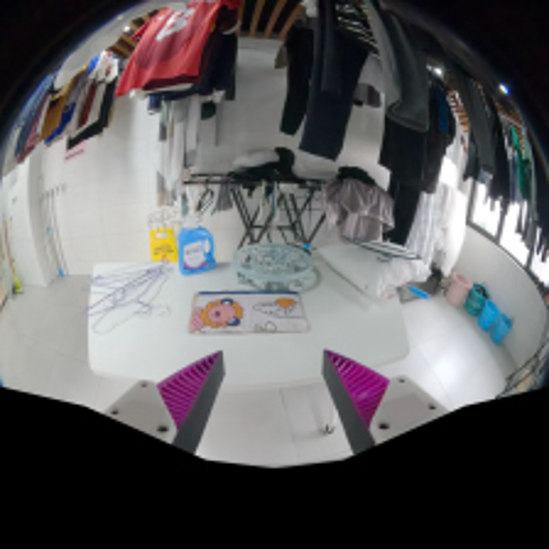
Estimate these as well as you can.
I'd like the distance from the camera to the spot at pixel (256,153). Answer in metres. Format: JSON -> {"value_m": 1.37}
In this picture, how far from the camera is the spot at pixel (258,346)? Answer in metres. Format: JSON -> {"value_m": 0.53}
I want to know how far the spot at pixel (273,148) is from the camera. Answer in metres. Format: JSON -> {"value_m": 1.62}
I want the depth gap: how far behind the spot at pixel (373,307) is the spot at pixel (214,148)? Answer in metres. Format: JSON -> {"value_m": 0.80}
